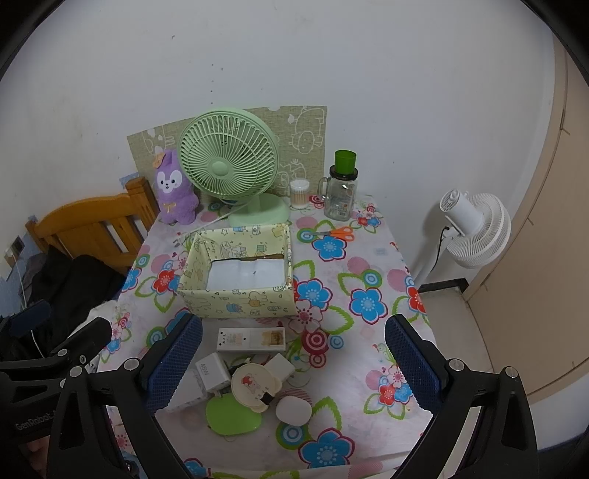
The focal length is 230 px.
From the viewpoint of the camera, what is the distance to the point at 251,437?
263 mm

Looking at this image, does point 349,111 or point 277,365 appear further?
point 349,111

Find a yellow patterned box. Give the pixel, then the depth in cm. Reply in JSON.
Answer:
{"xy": [239, 304], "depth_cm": 37.0}

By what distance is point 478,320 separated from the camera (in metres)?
1.052

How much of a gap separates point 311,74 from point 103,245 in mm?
1021

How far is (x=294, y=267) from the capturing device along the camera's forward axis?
502mm

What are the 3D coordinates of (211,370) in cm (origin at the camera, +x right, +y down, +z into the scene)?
(-13.3, 19.3, 31.8)

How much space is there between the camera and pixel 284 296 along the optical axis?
0.356 metres

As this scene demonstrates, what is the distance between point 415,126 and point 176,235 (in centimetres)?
78.3

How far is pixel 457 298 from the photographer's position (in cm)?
121.4

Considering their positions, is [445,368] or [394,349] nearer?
[445,368]

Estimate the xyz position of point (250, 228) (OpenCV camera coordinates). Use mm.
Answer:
(-84, -47, 448)

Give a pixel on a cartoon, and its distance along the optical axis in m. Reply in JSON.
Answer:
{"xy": [254, 385], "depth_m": 0.304}

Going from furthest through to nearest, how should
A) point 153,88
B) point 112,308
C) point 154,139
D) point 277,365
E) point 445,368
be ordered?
point 112,308, point 154,139, point 153,88, point 277,365, point 445,368

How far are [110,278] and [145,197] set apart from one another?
507mm

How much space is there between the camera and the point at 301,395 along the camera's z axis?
0.315 metres

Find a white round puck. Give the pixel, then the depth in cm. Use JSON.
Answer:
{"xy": [293, 411], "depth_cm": 28.4}

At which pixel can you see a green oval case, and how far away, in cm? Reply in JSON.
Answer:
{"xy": [234, 415], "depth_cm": 28.3}

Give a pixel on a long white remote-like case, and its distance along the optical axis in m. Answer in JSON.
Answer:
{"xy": [252, 340], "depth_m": 0.366}

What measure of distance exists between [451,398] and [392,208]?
2.663 feet

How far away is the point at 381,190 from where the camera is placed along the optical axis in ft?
2.333

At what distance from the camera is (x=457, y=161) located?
2.018 ft

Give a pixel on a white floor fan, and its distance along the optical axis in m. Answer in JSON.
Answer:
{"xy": [475, 228], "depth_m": 0.577}
